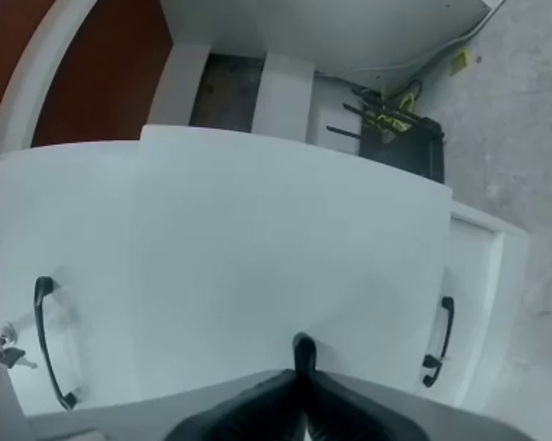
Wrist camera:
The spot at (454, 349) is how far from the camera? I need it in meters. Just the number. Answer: 0.190
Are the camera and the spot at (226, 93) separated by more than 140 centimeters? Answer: No.
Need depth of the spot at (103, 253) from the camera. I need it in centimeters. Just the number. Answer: 13.2
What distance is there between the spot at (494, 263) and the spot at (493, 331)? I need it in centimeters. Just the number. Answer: 10.6
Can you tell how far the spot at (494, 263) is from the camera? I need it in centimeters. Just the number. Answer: 20.5
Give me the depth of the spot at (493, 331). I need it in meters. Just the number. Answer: 0.196
